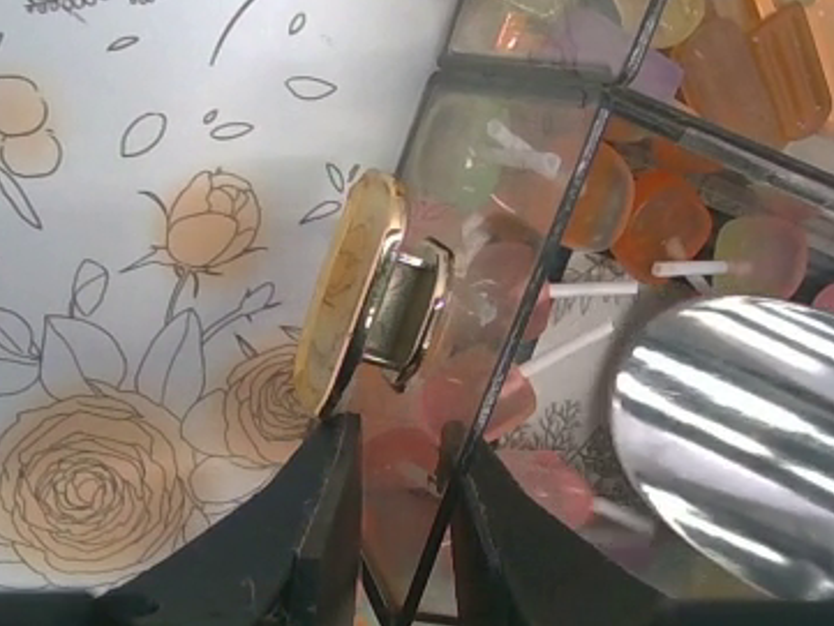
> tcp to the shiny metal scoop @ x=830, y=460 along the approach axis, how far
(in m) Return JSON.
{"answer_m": 0.016}
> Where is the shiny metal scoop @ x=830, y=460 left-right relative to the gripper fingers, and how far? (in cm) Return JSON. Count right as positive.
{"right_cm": 8.7}
